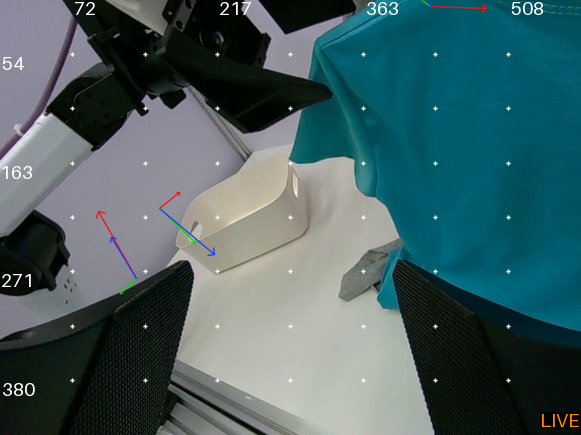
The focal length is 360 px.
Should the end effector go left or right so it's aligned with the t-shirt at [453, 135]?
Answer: Right
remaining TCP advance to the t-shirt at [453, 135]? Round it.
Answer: ~14 cm
